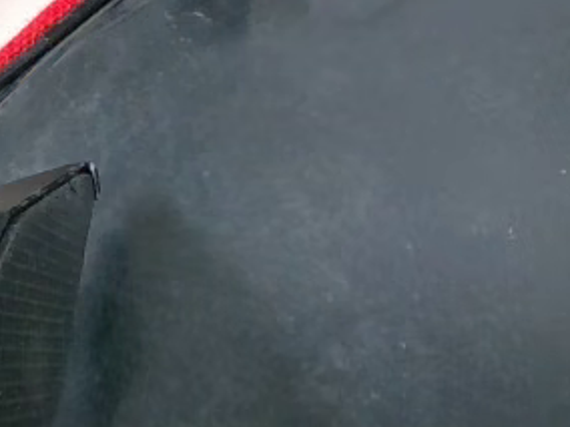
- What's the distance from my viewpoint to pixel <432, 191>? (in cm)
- roughly 11.3 cm
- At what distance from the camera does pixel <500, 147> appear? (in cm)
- roughly 11.5 cm
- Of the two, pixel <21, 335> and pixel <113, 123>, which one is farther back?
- pixel <113, 123>
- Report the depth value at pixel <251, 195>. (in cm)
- roughly 11.4 cm
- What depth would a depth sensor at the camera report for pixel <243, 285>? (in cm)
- roughly 10.9 cm
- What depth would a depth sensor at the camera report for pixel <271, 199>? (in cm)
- roughly 11.4 cm
